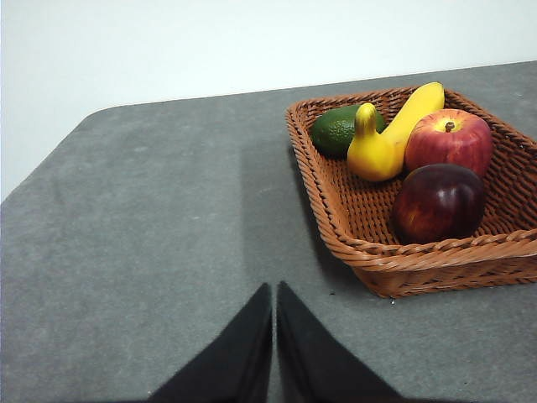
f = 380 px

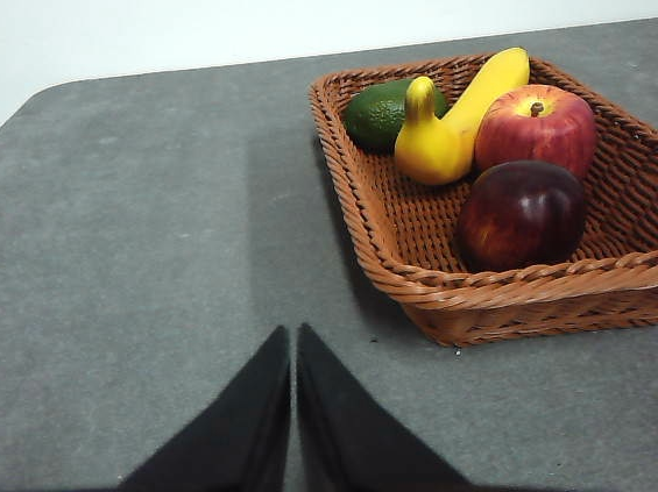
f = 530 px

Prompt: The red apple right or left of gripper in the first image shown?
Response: right

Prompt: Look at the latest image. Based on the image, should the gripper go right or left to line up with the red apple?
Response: right

